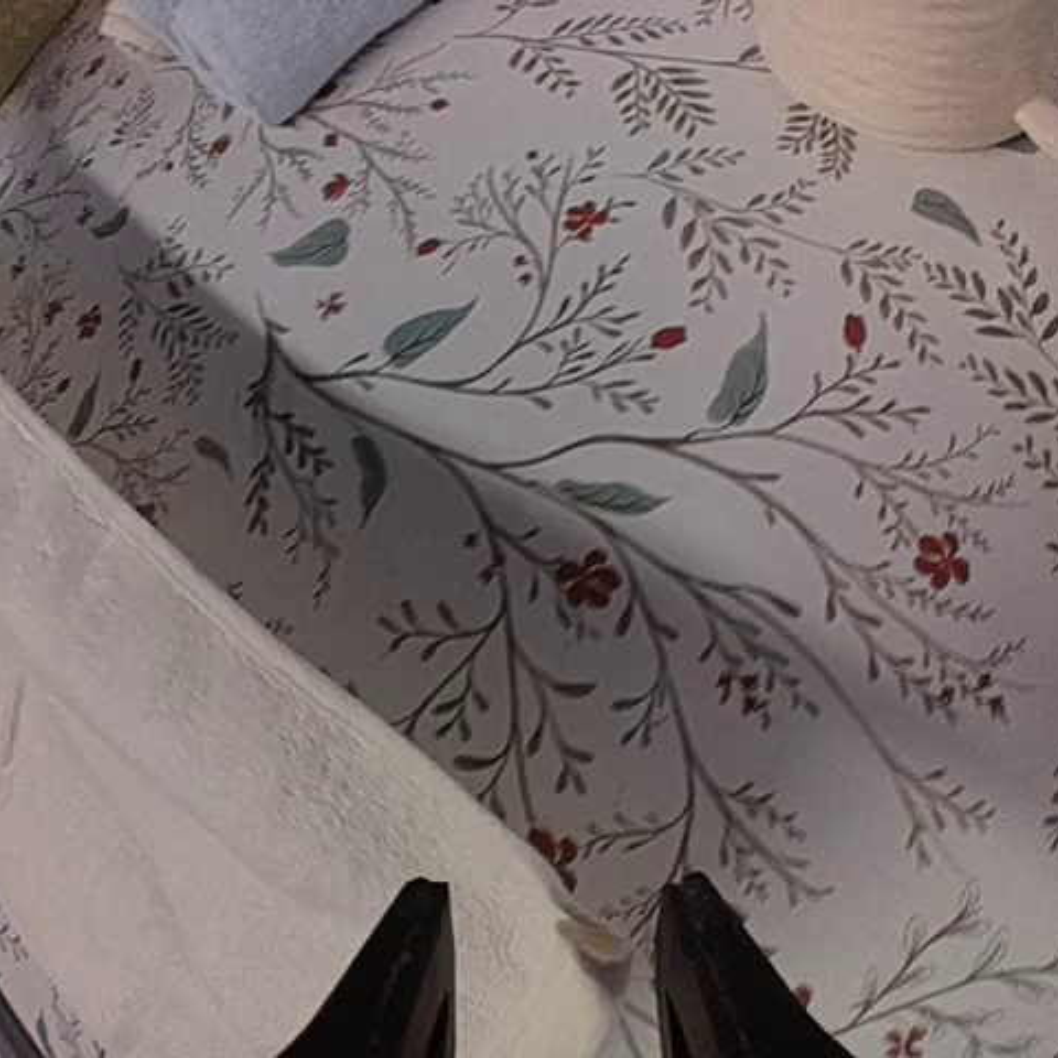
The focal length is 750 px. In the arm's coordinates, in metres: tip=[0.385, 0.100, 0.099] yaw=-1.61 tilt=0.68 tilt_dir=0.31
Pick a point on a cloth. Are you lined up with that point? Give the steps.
Cloth: pixel (265, 56)
Spot straight below the gripper: (653, 797)
Offset right in the picture ~ -0.119 m
Offset up in the picture ~ 0.247 m
Picture right, in the arm's axes = (cos(yaw), sin(yaw)) = (cos(-1.61), sin(-1.61)) = (-0.039, -0.999)
Picture up, in the arm's axes = (-sin(yaw), cos(yaw)) = (0.999, -0.039)
Move = offset right * picture right + offset up * picture up = -0.119 * (-0.039, -0.999) + 0.247 * (0.999, -0.039) = (0.251, 0.109) m
New position = tip + move = (0.385, 0.100) + (0.251, 0.109) = (0.636, 0.209) m
Length of the move = sqrt(0.251**2 + 0.109**2) = 0.274 m
Lined up (within 0.02 m)? 0.274 >= 0.02, so no
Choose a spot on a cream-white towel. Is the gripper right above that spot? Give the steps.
Cream-white towel: pixel (197, 825)
Spot straight below the gripper: (653, 797)
Offset right in the picture ~ -0.141 m
Offset up in the picture ~ -0.018 m
Picture right, in the arm's axes = (cos(yaw), sin(yaw)) = (cos(-1.61), sin(-1.61)) = (-0.039, -0.999)
Picture up, in the arm's axes = (-sin(yaw), cos(yaw)) = (0.999, -0.039)
Move = offset right * picture right + offset up * picture up = -0.141 * (-0.039, -0.999) + (-0.018) * (0.999, -0.039) = (-0.012, 0.142) m
New position = tip + move = (0.385, 0.100) + (-0.012, 0.142) = (0.373, 0.242) m
Length of the move = sqrt((-0.012)**2 + 0.142**2) = 0.143 m
Lined up (within 0.02 m)? 0.143 >= 0.02, so no
